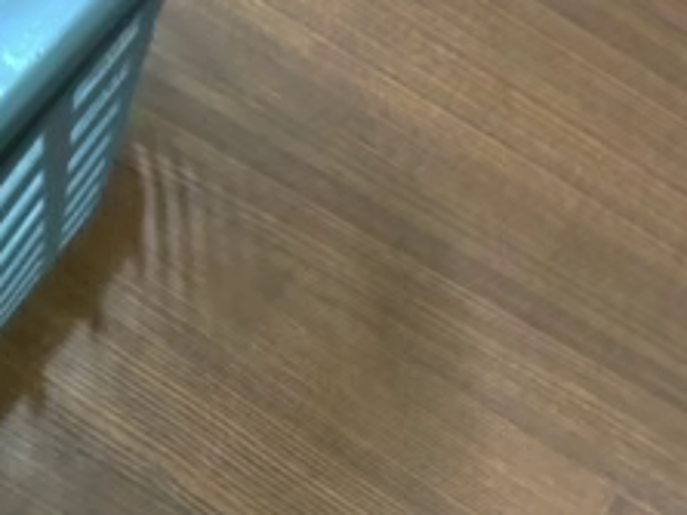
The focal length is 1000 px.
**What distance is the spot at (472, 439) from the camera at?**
41.0 cm

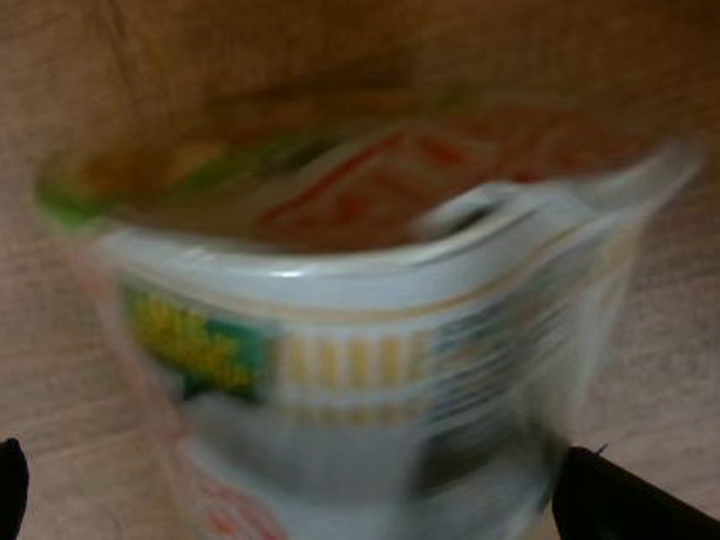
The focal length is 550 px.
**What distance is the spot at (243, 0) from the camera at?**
12.4 cm

